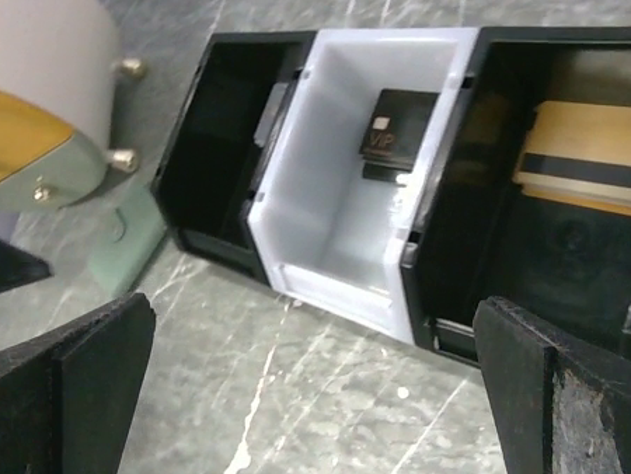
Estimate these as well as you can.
If the arm picks up objects in order from the right of the image to the left, which does it grab first, the gold card at pixel [605, 136] or the black card at pixel [397, 129]?

the gold card

Which side of the black card at pixel [397, 129], left or right in the image, would need padding to protect it from a sideways knock against the gold card at pixel [605, 136]?

right

